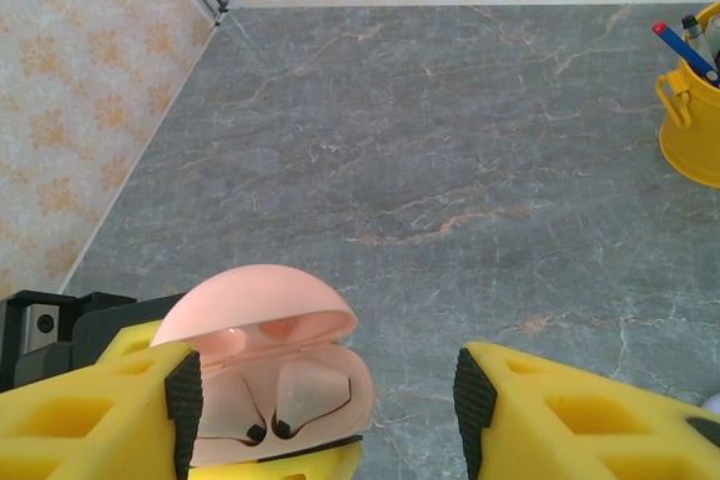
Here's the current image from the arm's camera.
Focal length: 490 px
Facing the same way as the lens, would the yellow cup be off to your right or left?
Answer: right
Which way should I slide the crop box to centre the yellow cup, right or left?
Answer: right
